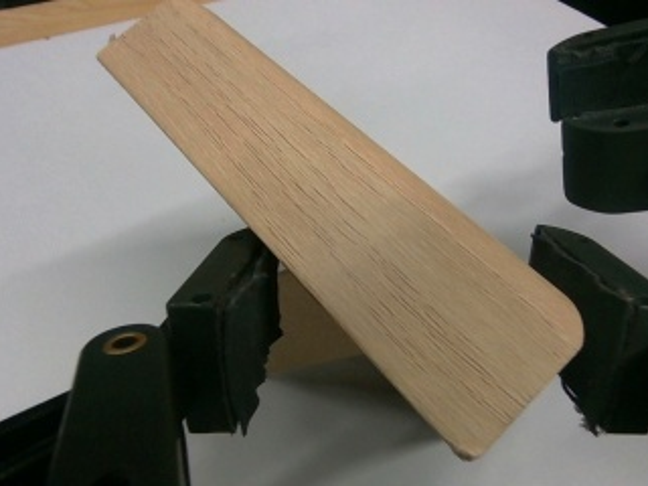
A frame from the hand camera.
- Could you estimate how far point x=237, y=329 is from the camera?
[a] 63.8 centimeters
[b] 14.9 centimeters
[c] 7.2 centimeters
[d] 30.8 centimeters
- c
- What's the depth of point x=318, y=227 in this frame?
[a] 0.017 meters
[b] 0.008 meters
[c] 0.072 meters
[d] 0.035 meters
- c
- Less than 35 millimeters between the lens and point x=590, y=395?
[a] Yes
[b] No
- b
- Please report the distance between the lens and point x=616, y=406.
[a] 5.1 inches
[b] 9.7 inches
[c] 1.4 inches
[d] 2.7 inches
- d
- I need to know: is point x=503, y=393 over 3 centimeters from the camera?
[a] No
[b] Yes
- b
